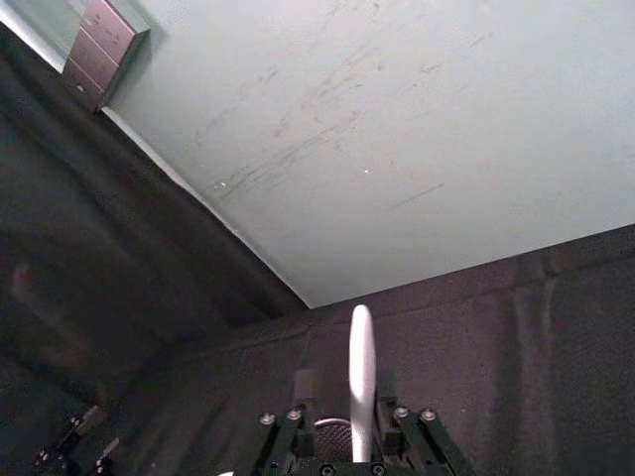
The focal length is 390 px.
Let me check the distance from the surface at <315, 155> to the spoon @ <362, 382>. [millimeters]
657
What's nearer the camera in this picture, the spoon @ <362, 382> or the surface at <186, 306>?
spoon @ <362, 382>
Tell me the distance between the surface at <294, 318> and the surface at <513, 147>. [millimeters]
437
